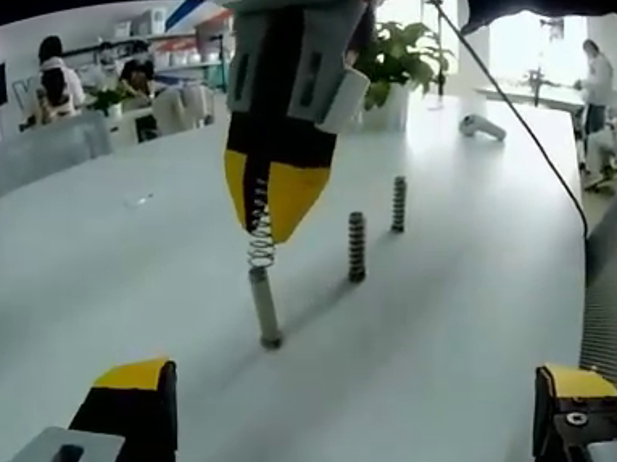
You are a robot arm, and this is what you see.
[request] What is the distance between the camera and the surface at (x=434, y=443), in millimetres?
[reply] Approximately 142 millimetres.
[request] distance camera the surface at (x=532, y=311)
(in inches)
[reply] About 8.4 inches from the camera.
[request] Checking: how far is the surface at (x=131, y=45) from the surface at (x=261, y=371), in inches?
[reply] Around 204.9 inches.
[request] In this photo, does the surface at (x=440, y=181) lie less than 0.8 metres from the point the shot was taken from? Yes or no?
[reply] Yes.
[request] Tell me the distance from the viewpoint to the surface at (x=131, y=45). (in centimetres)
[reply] 387.1 centimetres.
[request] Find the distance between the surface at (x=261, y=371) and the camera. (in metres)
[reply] Close to 0.204 metres.
